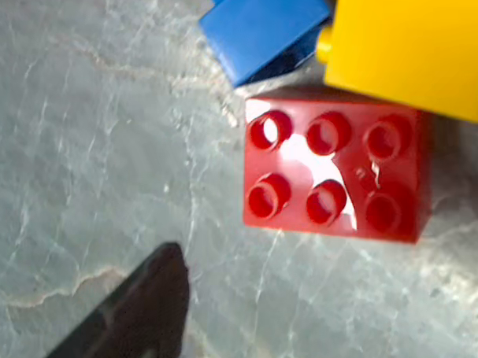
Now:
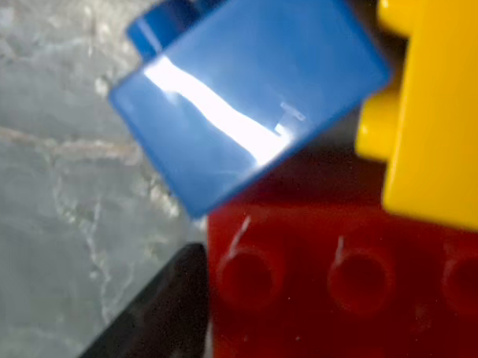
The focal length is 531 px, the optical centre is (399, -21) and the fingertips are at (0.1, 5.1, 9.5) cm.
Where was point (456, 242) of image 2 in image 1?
[372, 118]
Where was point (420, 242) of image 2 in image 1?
[355, 120]
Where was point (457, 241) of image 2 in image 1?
[372, 116]
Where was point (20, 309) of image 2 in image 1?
[145, 182]
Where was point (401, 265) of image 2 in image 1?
[343, 132]
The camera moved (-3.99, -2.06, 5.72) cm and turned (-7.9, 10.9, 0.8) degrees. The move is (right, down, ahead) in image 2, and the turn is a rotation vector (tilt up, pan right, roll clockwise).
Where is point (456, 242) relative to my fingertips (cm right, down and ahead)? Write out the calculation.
Match in image 1: (372, 118)
Lens distortion: small
With the camera's turn undone = (372, 118) rotated by (7.9, -10.9, -0.8) degrees = (272, 46)
Parallax in y = 46 - 242 = -196 px
Pixels from centre = 46 - (-21) = 67 px
Depth = (focal length × move down - pixels from centre × move ahead) / parallax = (531 × (-2.06) - 67 × 5.72) / (-196) = (-1093.86 - 383.24) / (-196) = -1477.1 / (-196) = 7.5 cm
Right of the camera ≈ 0.8 cm
Down from the camera ≈ 3.5 cm
Offset = (right, down, depth) - fingertips = (0.8, 3.5, 7.5) - (0.1, 5.1, 9.5) = (0.7, -1.6, -2.0) cm
If I closed now, would that point be between the fingertips? no
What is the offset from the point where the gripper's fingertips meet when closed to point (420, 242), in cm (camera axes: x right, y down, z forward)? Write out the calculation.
Match in image 1: (355, 120)
Lens distortion: small
With the camera's turn undone = (355, 120) rotated by (7.9, -10.9, -0.8) degrees = (254, 48)
Parallax in y = 48 - 242 = -194 px
Pixels from centre = 48 - (-21) = 69 px
Depth = (focal length × move down - pixels from centre × move ahead) / parallax = (531 × (-2.06) - 69 × 5.72) / (-194) = (-1093.86 - 394.68) / (-194) = -1488.54 / (-194) = 7.7 cm
Right of the camera ≈ 0.3 cm
Down from the camera ≈ 3.5 cm
Offset = (right, down, depth) - fingertips = (0.3, 3.5, 7.7) - (0.1, 5.1, 9.5) = (0.2, -1.6, -1.8) cm
If I closed now, would that point be between the fingertips? no
